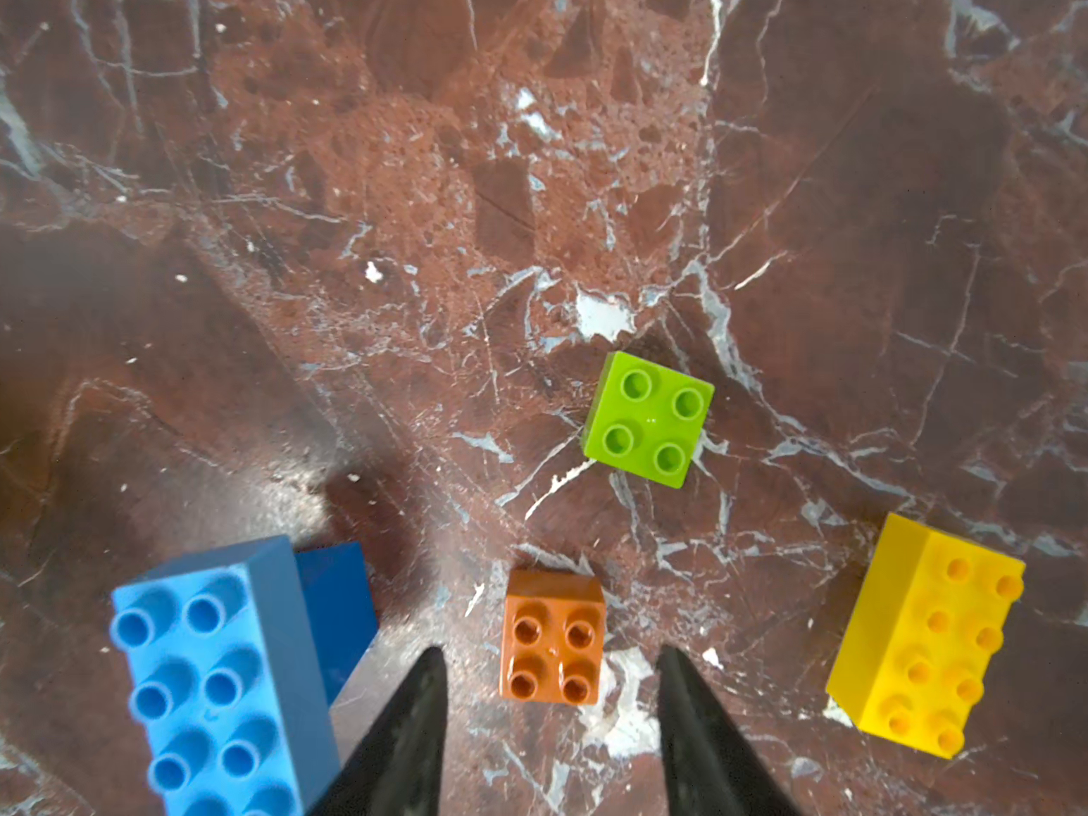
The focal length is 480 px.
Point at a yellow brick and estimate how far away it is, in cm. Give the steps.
Pixel: (942, 588)
Opposite edges: (887, 738), (960, 539)
Size in pixels = √((960 − 887)² + (738 − 539)²) = 212 px
Actual size ≈ 6.2 cm
Distance = focal length × actual size / size in pixels = 480 × 6.2 / 212 = 14.0 cm
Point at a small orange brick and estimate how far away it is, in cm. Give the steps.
Pixel: (553, 606)
Opposite edges: (503, 633), (603, 641)
Size in pixels = √((603 − 503)² + (641 − 633)²) = 100 px
Actual size ≈ 3.1 cm
Distance = focal length × actual size / size in pixels = 480 × 3.1 / 100 = 14.9 cm
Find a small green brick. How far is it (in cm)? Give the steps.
Pixel: (646, 415)
Opposite edges: (593, 400), (699, 438)
Size in pixels = √((699 − 593)² + (438 − 400)²) = 113 px
Actual size ≈ 3.4 cm
Distance = focal length × actual size / size in pixels = 480 × 3.4 / 113 = 14.4 cm
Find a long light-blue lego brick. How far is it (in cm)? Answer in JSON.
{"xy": [210, 629], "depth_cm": 10.5}
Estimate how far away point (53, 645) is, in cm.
16.9
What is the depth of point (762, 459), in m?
0.164
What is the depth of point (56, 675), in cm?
17.0
